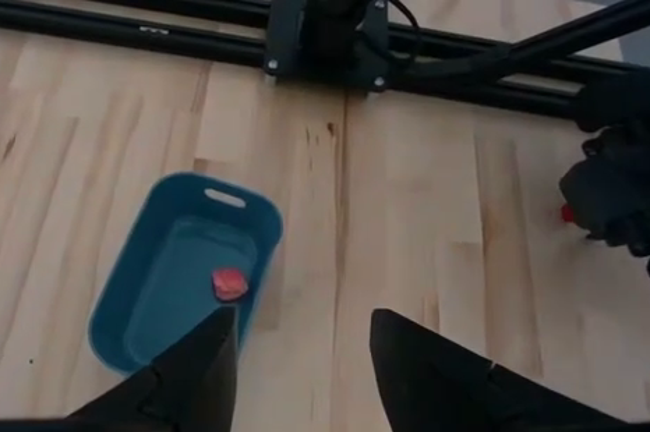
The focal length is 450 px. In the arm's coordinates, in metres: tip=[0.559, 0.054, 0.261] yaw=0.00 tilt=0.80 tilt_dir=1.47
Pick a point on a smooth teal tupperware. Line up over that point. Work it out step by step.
Smooth teal tupperware: pixel (142, 301)
Where the gripper would land: (242, 427)
Error right in the picture ≈ -0.083 m
Error up in the picture ≈ 0.093 m
Picture right, in the arm's axes = (cos(yaw), sin(yaw)) = (cos(0.00), sin(0.00)) = (1.000, 0.000)
Picture up, in the arm's axes = (-sin(yaw), cos(yaw)) = (0.000, 1.000)
Move = error right · picture right + error up · picture up = -0.083 · (1.000, 0.000) + 0.093 · (0.000, 1.000) = (-0.083, 0.093) m
Goal = tip + move = (0.559, 0.054) + (-0.083, 0.093) = (0.476, 0.147) m
Length of the move = √((-0.083)² + 0.093²) = 0.125 m
Lined up already (within 0.02 m)? 0.125 ≥ 0.02, so no
